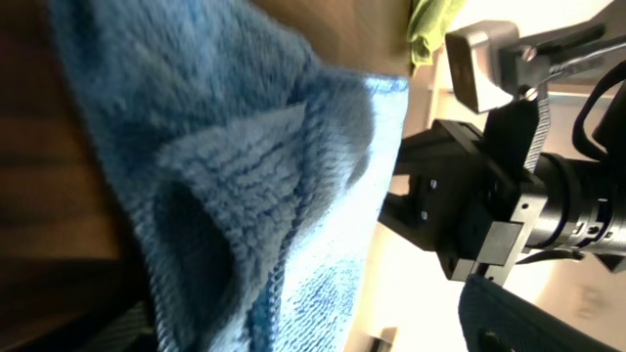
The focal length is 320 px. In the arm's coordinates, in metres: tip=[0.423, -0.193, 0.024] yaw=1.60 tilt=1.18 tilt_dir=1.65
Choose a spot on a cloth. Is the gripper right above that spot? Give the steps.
Cloth: at (431, 28)
Where the gripper would land: (200, 254)
Error right in the picture ≈ 0.403 m
Error up in the picture ≈ 0.083 m
Picture right, in the arm's axes = (cos(yaw), sin(yaw)) = (cos(1.60), sin(1.60)) = (-0.029, 1.000)
Picture up, in the arm's axes = (-sin(yaw), cos(yaw)) = (-1.000, -0.029)
Move = error right × picture right + error up × picture up = 0.403 × (-0.029, 1.000) + 0.083 × (-1.000, -0.029) = (-0.095, 0.401) m
Goal = tip + move = (0.423, -0.193) + (-0.095, 0.401) = (0.328, 0.208) m
Distance to move = √((-0.095)² + 0.401²) = 0.412 m
Lined up (within 0.02 m)? 0.412 ≥ 0.02, so no
